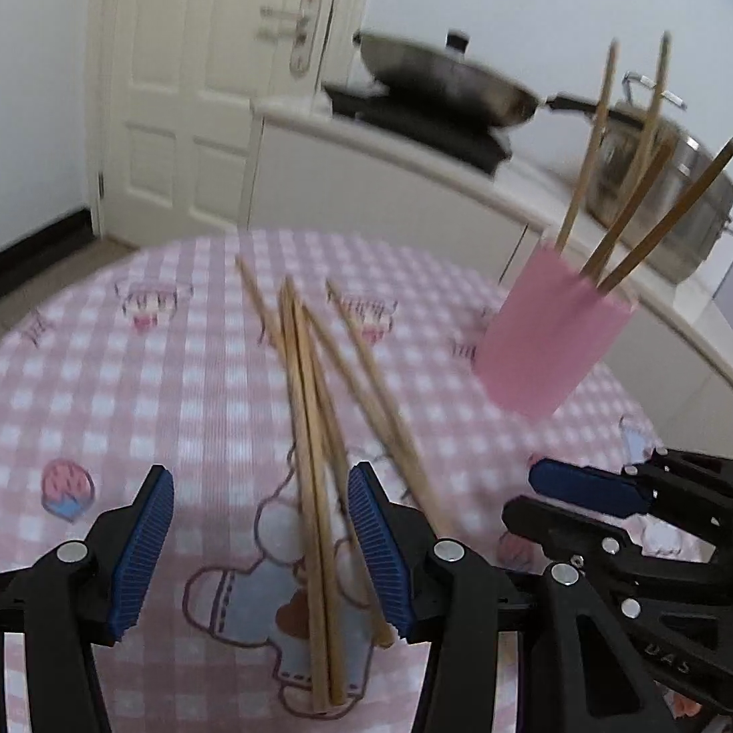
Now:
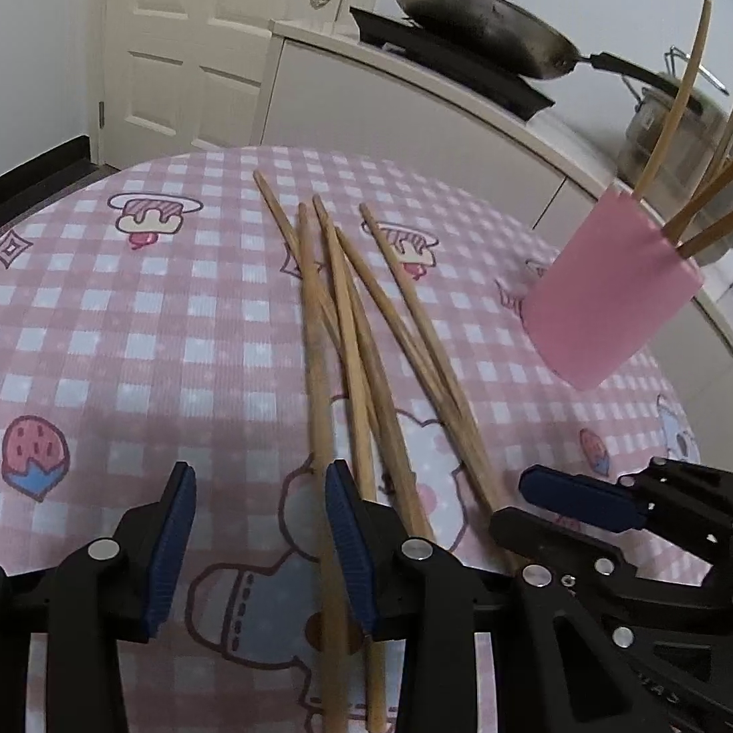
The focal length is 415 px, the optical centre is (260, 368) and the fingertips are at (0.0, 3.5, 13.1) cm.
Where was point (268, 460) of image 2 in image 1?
[245, 489]
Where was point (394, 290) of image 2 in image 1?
[352, 352]
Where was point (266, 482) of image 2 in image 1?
[244, 505]
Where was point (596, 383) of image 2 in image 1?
[549, 413]
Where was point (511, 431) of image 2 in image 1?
[457, 462]
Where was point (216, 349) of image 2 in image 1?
[205, 408]
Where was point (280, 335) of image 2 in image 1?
[255, 395]
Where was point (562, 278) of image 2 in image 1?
[502, 326]
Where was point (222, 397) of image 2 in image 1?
[210, 444]
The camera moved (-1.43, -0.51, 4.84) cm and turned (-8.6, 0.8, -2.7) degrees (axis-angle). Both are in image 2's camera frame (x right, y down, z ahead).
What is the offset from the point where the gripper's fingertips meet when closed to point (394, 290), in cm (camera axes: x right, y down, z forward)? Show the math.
Same point in image 1: (352, 352)
Lens distortion: too large to triangulate
Estimated depth ≈ 21.1 cm
Right of the camera ≈ 7.1 cm
Down from the camera ≈ -4.2 cm
Offset = (right, down, depth) - fingertips = (7.1, -4.2, 21.1) - (0.0, 3.5, 13.1) = (7.1, -7.7, 8.0) cm
Between the fingers? no
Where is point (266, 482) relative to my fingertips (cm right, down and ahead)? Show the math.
Same point in image 1: (244, 505)
Lens distortion: too large to triangulate
Estimated depth ≈ 14.0 cm
Right of the camera ≈ 0.2 cm
Down from the camera ≈ 4.0 cm
Offset = (right, down, depth) - fingertips = (0.2, 4.0, 14.0) - (0.0, 3.5, 13.1) = (0.2, 0.5, 0.9) cm
Between the fingers? maybe
